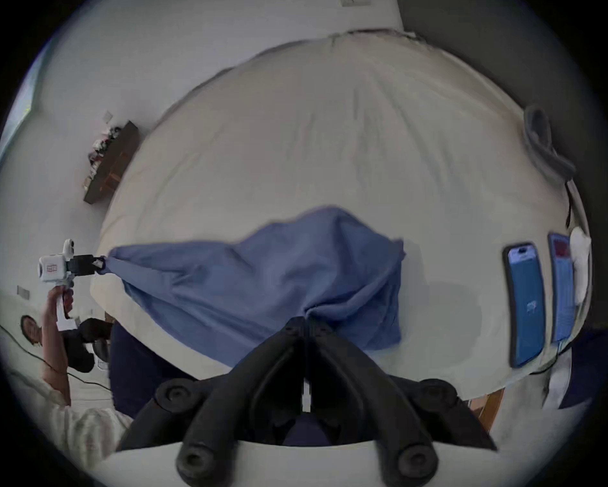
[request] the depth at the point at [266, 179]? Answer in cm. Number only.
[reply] 26.7
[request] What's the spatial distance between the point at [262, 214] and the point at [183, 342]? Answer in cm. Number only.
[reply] 23.7
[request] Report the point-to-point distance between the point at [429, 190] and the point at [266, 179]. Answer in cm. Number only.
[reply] 22.9
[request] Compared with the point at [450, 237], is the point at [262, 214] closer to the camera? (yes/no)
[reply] No.
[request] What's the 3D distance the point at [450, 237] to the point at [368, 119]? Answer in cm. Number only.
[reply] 22.5
